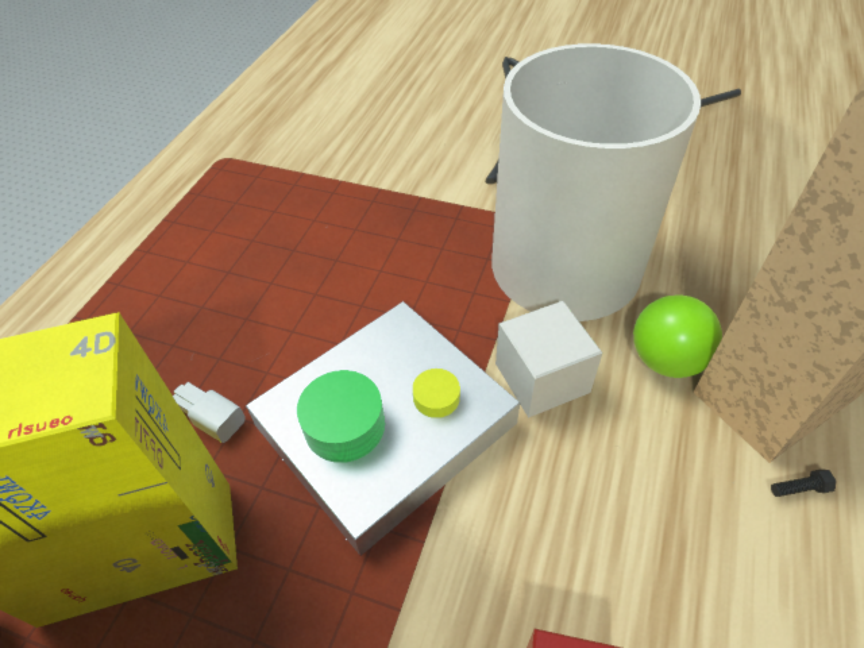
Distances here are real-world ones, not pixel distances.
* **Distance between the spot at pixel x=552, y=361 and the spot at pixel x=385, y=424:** 0.082 m
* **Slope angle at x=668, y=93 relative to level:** 90 deg
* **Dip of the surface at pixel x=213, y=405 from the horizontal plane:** 1 deg
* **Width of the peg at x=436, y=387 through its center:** 0.022 m
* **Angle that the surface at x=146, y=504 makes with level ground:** 90 deg
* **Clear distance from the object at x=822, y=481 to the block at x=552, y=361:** 0.088 m
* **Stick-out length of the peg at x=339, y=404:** 0.018 m
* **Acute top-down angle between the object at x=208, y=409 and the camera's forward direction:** 56 deg
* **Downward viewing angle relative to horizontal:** 51 deg
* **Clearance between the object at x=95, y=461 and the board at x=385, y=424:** 0.025 m
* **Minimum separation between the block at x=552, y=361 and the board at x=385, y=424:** 0.006 m
